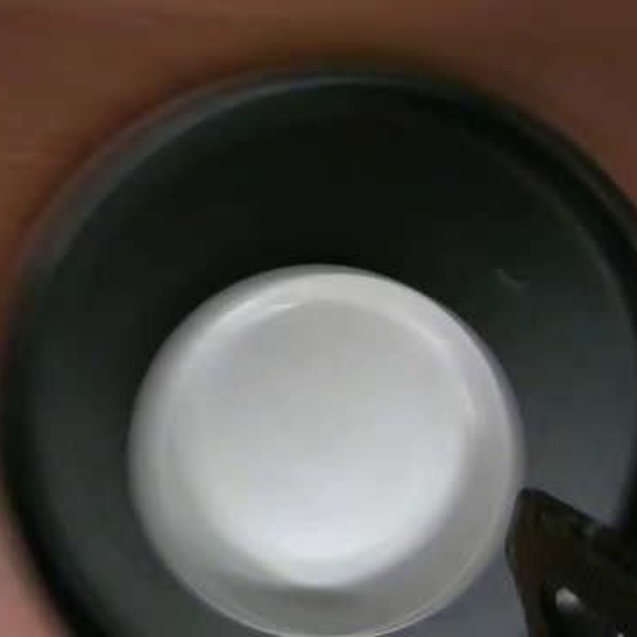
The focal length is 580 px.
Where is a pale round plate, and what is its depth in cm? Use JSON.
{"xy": [330, 453], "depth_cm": 29.5}
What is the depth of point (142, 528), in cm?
29.9
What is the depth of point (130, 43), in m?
0.297
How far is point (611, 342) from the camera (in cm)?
29.9
